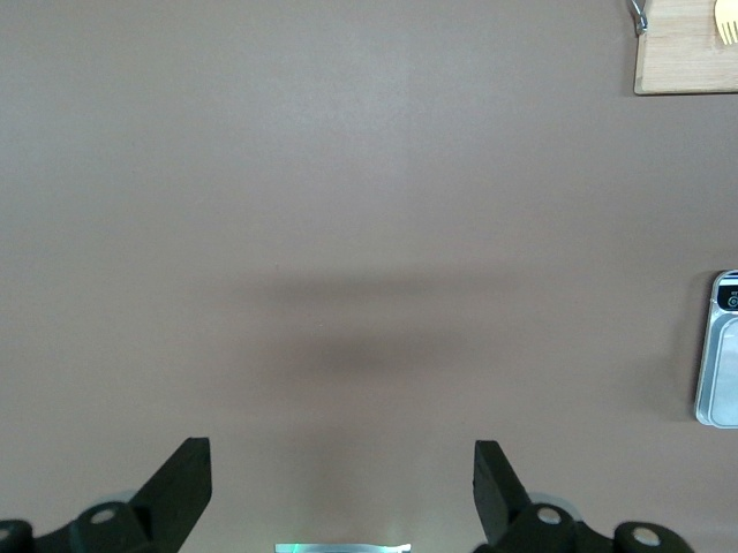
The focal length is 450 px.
Input: How far is the spot at pixel x=353, y=501 from me, looking through this camera?
Output: About 24.3 in.
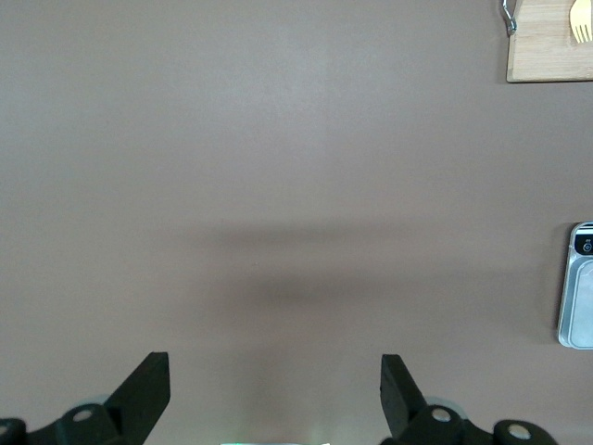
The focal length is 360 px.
Input: How far is the spot at pixel x=494, y=276 from me, looking through this camera?
Output: About 22.0 in.
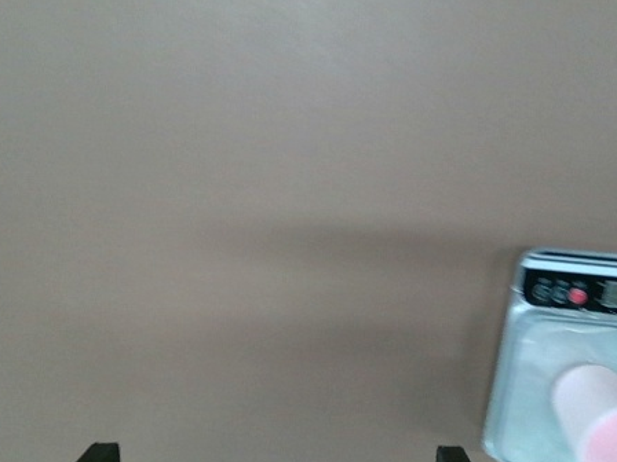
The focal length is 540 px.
Input: How far is the spot at pixel x=474, y=285 from me, looking through this camera?
Output: About 18.0 in.
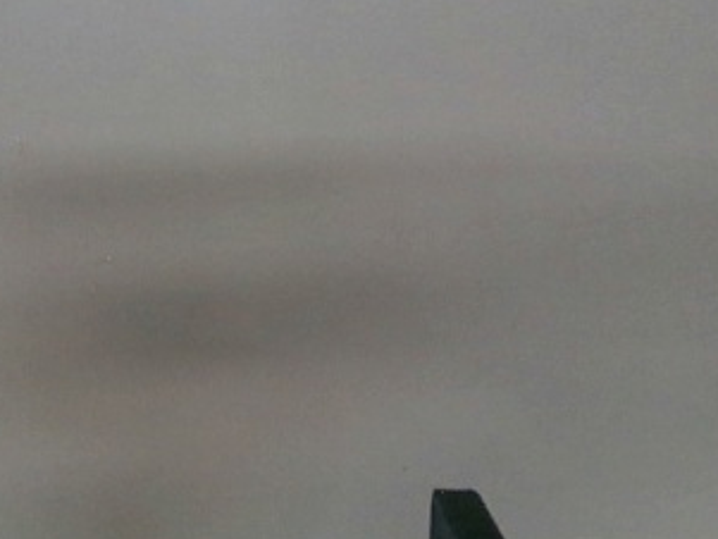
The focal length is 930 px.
Input: How far is the spot at pixel x=351, y=3 from me, looking through this camera?
Output: About 20.3 in.
